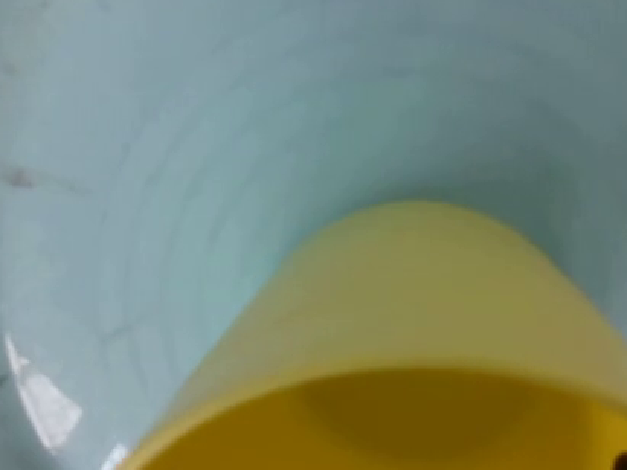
The plate at x=223, y=116 appears at a camera distance of 6.6 in.
The picture puts the spot at pixel x=389, y=452 at a depth of 7.2 in.
Along the camera's viewing axis, the spot at pixel x=160, y=150 is 6.8 in out.
As the crow flies, the plate at x=223, y=116 to the spot at pixel x=109, y=438 is 2.9 in.
